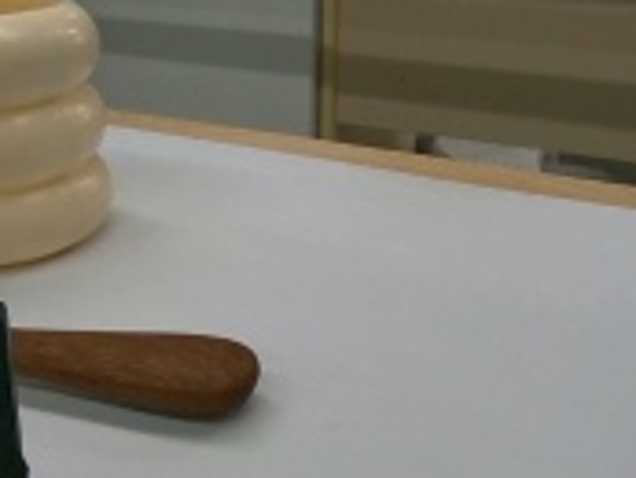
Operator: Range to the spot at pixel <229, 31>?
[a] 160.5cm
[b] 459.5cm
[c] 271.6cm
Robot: [a] 160.5cm
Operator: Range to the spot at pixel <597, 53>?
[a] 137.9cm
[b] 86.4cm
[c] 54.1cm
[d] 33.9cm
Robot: [a] 137.9cm
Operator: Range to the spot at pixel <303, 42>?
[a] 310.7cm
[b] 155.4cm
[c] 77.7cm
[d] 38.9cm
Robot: [b] 155.4cm
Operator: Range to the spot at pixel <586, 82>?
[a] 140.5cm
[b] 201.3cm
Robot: [a] 140.5cm
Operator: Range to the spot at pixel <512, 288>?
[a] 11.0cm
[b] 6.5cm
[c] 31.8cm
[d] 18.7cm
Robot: [c] 31.8cm
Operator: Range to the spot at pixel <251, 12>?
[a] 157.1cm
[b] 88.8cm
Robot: [a] 157.1cm
